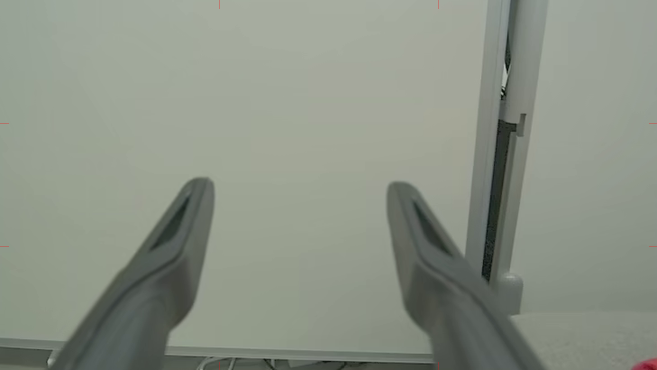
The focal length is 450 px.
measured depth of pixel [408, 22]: 60.7 centimeters
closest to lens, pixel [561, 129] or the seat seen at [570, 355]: the seat seen at [570, 355]
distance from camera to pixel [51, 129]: 66.8 centimeters
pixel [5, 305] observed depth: 78.4 centimeters
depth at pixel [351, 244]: 72.4 centimeters
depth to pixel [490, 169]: 67.9 centimeters
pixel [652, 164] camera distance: 66.4 centimeters
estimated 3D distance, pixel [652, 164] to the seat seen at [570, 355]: 42.4 centimeters
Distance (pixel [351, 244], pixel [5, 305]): 65.3 centimeters
